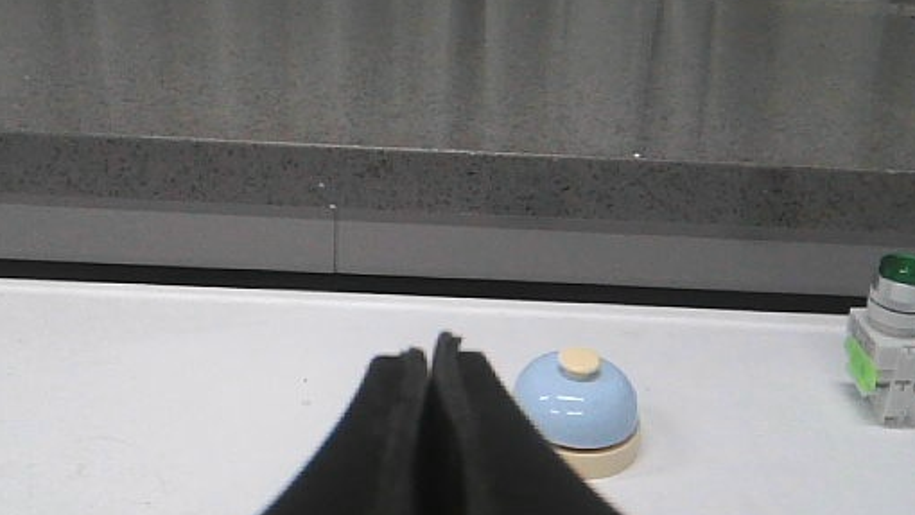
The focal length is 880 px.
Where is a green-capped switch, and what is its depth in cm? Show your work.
Pixel: (890, 341)
Edges: (893, 253), (893, 426)
Span in the image = 426 − 253 = 173 px
Real span ≈ 9.0 cm
Depth = focal length × real span ÷ span in the image = 880 × 9.0 ÷ 173 = 45.8 cm
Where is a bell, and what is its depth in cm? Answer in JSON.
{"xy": [580, 406], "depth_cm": 39.5}
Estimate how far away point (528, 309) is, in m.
0.534
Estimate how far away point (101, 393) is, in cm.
43.9
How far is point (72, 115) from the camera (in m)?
0.535
